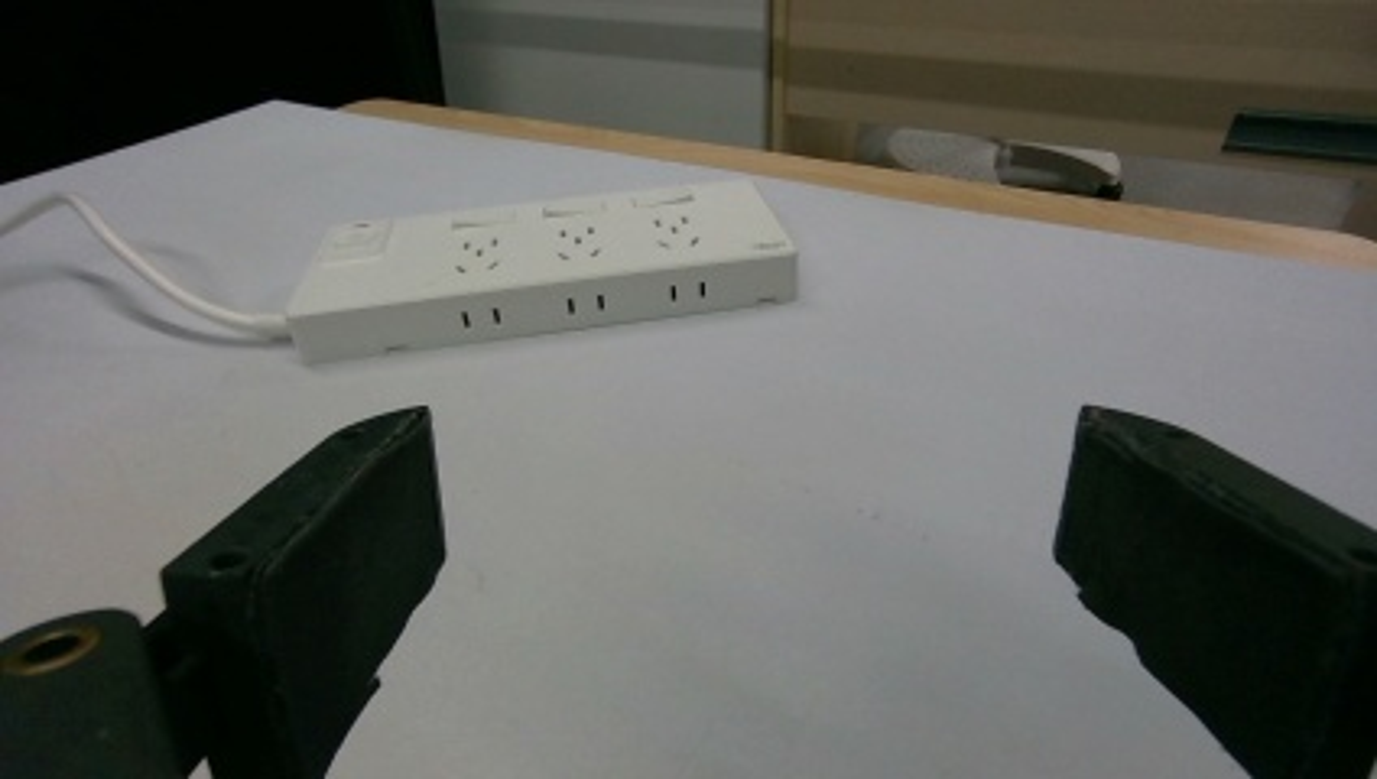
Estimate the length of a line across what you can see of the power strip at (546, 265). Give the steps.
True size ≈ 20.9 cm
Edges: (294, 297), (784, 235)
Size in pixels = √((784 - 294)² + (297 - 235)²) = 494 px
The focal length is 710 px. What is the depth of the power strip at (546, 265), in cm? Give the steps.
Distance = focal length × true size / size in pixels = 710 × 20.9 / 494 = 30.0 cm
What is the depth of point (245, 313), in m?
0.303
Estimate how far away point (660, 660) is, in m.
0.178
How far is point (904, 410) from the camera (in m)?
0.252
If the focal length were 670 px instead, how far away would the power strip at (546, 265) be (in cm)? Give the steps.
Distance = focal length × true size / size in pixels = 670 × 20.9 / 494 = 28.3 cm
